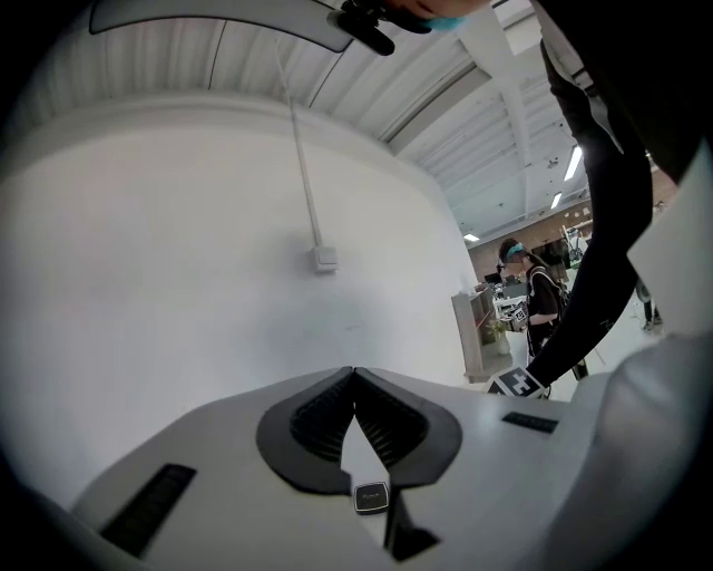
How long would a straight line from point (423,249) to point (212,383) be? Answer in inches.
50.4

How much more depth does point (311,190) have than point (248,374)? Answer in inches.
11.2

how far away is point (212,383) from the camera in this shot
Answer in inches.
12.9

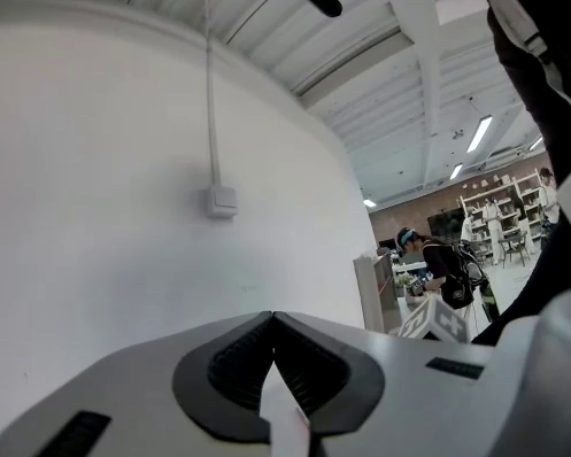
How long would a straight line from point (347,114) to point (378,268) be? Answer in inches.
71.1

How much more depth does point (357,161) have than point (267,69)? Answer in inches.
76.9

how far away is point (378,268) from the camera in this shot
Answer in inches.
48.4

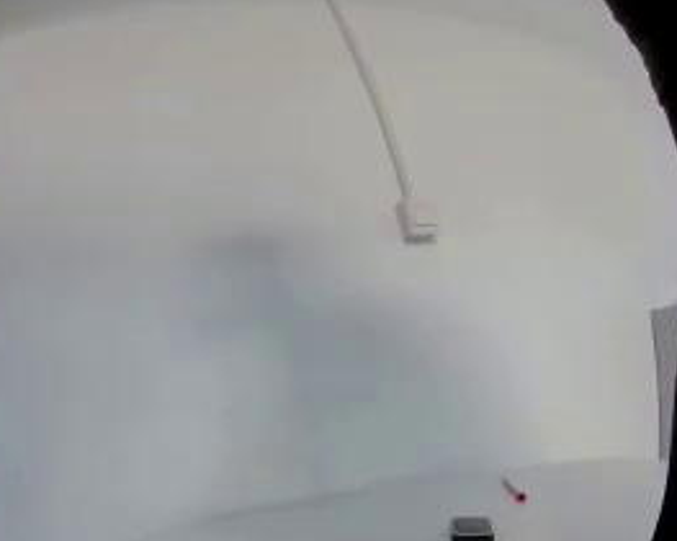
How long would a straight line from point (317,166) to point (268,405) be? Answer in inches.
22.0

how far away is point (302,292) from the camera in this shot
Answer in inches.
33.7

